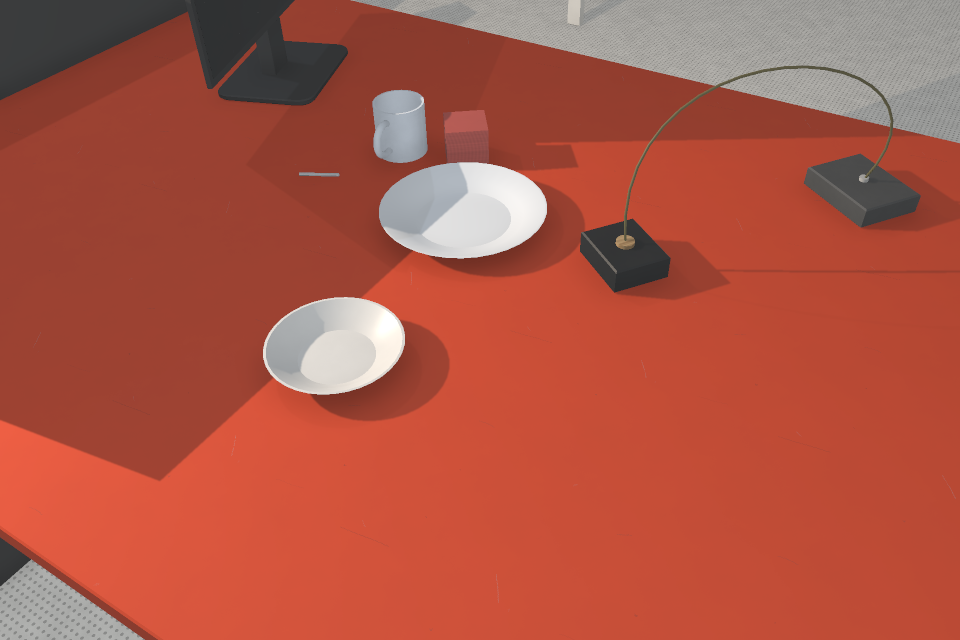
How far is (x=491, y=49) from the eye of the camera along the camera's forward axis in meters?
1.545

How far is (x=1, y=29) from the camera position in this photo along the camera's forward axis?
140.2 cm

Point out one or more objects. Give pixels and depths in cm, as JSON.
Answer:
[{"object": "mug", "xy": [399, 129], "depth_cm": 122.6}, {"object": "block", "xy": [466, 137], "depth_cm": 121.2}]

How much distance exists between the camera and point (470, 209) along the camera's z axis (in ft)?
3.809

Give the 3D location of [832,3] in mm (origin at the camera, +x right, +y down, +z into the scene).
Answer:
(1642, -1474, 3981)

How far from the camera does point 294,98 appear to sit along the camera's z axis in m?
1.400

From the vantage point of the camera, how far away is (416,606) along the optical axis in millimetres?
728

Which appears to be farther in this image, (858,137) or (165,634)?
(858,137)

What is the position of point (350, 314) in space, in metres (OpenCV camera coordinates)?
(-0.150, -0.006, 0.990)

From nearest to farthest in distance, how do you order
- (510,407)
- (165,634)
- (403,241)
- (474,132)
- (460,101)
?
1. (165,634)
2. (510,407)
3. (403,241)
4. (474,132)
5. (460,101)

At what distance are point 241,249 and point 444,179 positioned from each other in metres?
0.295

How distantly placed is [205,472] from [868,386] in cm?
68.9

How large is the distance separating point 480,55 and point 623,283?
684 millimetres

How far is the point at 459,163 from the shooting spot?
3.980 feet

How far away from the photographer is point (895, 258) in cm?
106.7

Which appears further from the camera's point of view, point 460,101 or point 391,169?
point 460,101

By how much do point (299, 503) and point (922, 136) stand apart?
1.062 m

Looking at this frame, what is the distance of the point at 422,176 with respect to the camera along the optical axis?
47.11 inches
